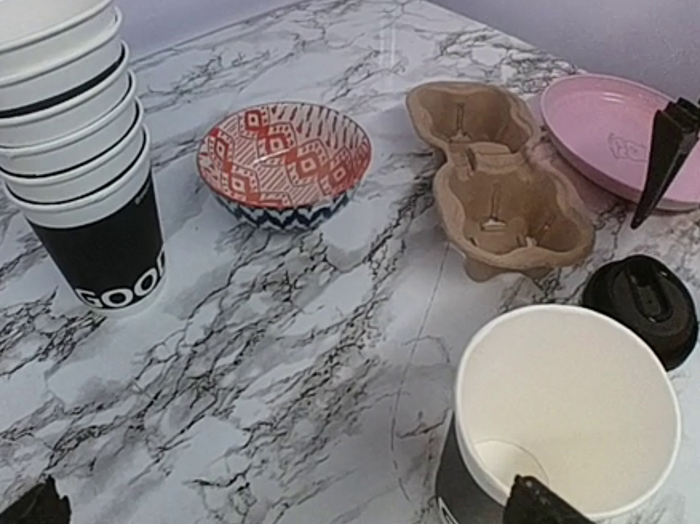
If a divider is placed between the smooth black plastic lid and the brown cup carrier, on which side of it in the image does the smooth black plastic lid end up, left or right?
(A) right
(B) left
A
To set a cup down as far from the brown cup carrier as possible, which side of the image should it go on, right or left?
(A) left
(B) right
A
